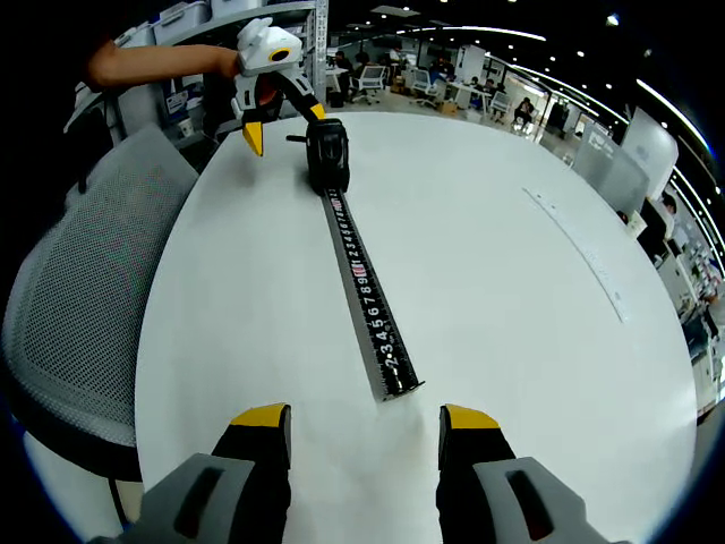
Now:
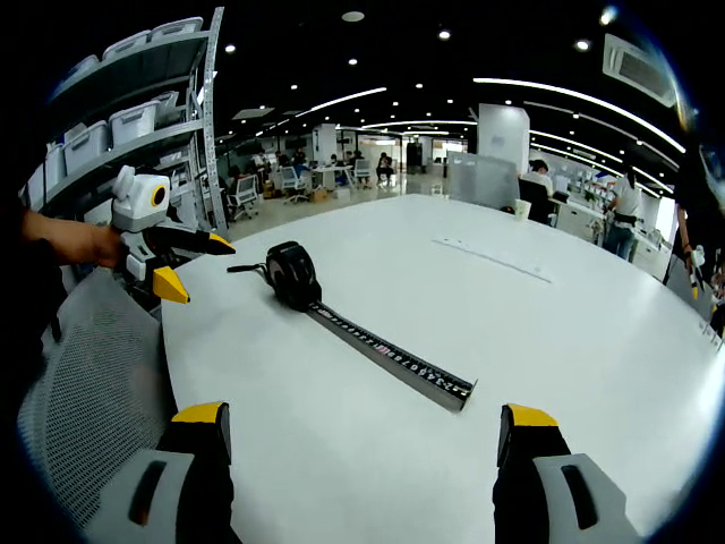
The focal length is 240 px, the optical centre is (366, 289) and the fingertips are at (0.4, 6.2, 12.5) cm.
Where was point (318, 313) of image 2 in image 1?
[330, 201]
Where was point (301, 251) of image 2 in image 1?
[340, 130]
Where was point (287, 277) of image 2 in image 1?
[314, 153]
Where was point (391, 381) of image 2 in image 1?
[341, 312]
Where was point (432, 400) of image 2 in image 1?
[364, 367]
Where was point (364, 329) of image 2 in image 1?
[360, 238]
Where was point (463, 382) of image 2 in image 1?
[410, 370]
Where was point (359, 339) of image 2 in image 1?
[345, 246]
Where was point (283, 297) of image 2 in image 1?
[310, 175]
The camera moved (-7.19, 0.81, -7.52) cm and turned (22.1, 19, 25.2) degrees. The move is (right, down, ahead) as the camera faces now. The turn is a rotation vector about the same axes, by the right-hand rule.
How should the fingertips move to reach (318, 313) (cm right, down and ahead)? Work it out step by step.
Match in image 1: (330, 201)
Lens distortion: small
With the camera's turn undone = (330, 201) rotated by (-22.1, -19, -25.2) degrees = (229, 334)
Shift in x = 229 − 318 = -89 px
Pixels from centre = 229 − 366 = -137 px
Depth = (focal length × move right − pixels from centre × move ahead) ÷ shift = (240 × (-7.19) − (-137) × (-7.52)) ÷ (-89) = (-1725.6 − 1030.24) ÷ (-89) = -2755.84 ÷ (-89) = 31.0 cm
Right of the camera = (x − centre x) × depth ÷ focal length = (318 − 366) × 31.0 ÷ 240 = -6.2 cm
Down from the camera = (y − centre y) × depth ÷ focal length = (313 − 289) × 31.0 ÷ 240 = 3.1 cm
From the fingertips = (right, down, depth) − fingertips = (-6.2, 3.1, 31.0) − (0.4, 6.2, 12.5) = (-6.6, -3.1, 18.5) cm
Between the fingers? no
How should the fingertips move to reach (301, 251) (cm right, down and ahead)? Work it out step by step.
Match in image 1: (340, 130)
Lens distortion: too large to triangulate
Depth by eye ≈ 31.6 cm
Right of the camera ≈ -8.7 cm
Down from the camera ≈ -5.2 cm
From the fingertips = (right, down, depth) − fingertips = (-8.7, -5.2, 31.6) − (0.4, 6.2, 12.5) = (-9.1, -11.4, 19.1) cm
Between the fingers? no
